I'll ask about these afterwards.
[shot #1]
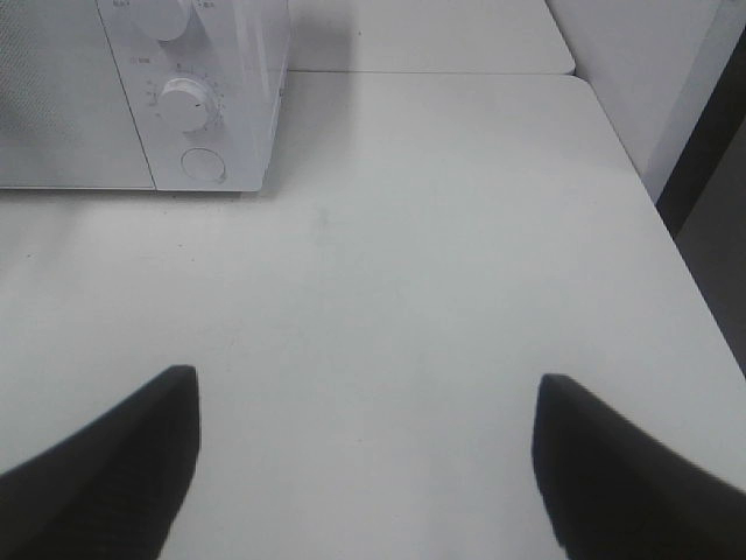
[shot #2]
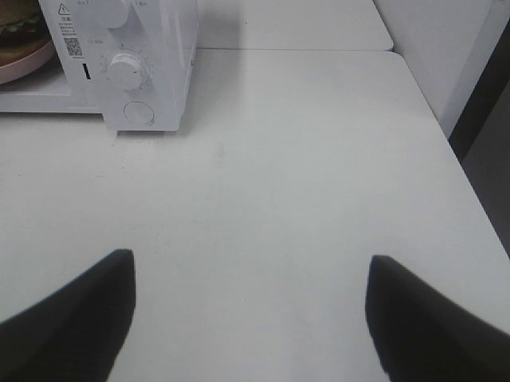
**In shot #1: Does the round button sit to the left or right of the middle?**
left

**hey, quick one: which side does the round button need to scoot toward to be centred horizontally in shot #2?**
right

